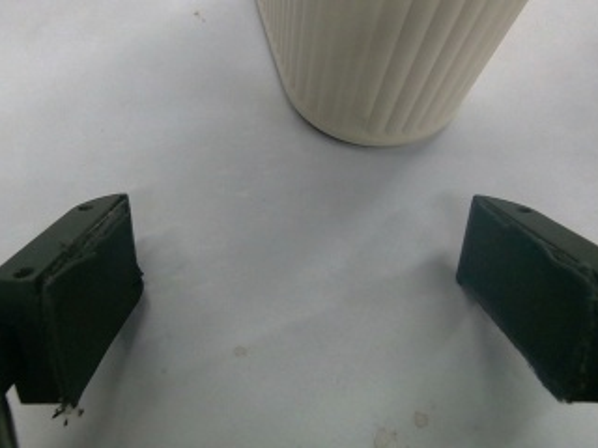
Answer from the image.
What is the true 3D distance from the cream pump bottle at column 385, row 64 to pixel column 42, row 189 (centimeters)?

9.7 cm

Is pixel column 60, row 372 nearer to the camera than pixel column 144, row 279, or the other way round?

pixel column 60, row 372

Would the cream pump bottle at column 385, row 64 be more than 6 cm from the camera in this shot? Yes or no?

yes

What's the distance from my viewpoint to pixel column 42, row 189 (centimeters)?

10.9 cm

How far off is pixel column 60, row 372 from pixel column 25, row 224 (centimeters)?

6.0 cm

depth from camera for pixel column 445, row 217
[centimeters]

11.5 cm

